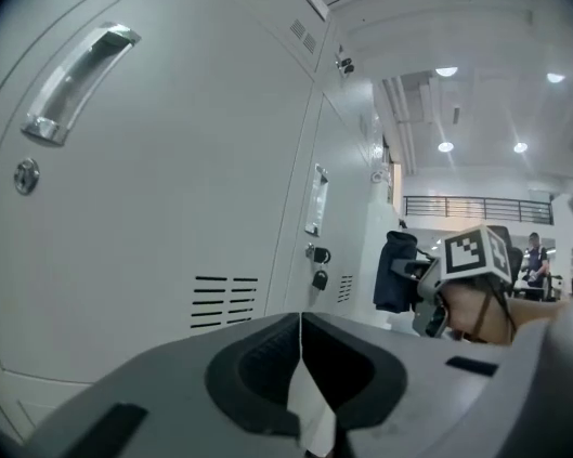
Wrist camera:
I'd like to know how much farther the point at (342, 246) is than the point at (247, 129) from where the camera is. A rough figure will do.

~7 in

Locate any doors and estimate the distance from the camera (inches).

(165, 192), 4 in

